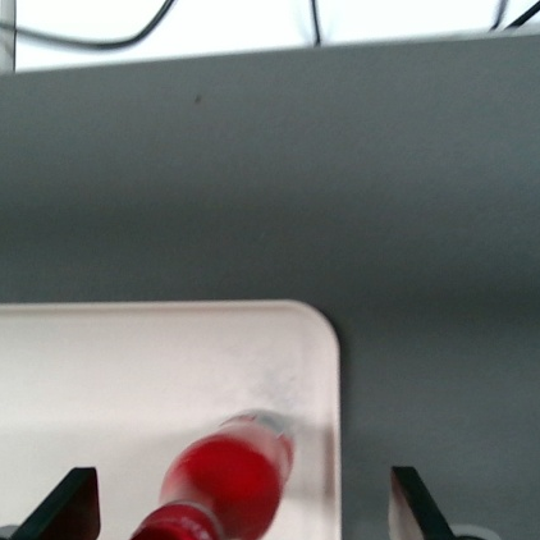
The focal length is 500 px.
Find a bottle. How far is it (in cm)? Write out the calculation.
Position in the image: (222, 486)
Edges: (162, 485), (258, 538)
Apparent span = √((258 - 162)² + (538 - 485)²) = 110 px
Real span ≈ 4.5 cm
Depth = focal length × real span / apparent span = 500 × 4.5 / 110 = 20.5 cm
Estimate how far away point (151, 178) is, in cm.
35.3
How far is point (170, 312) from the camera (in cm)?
33.8
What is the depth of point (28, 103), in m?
0.368
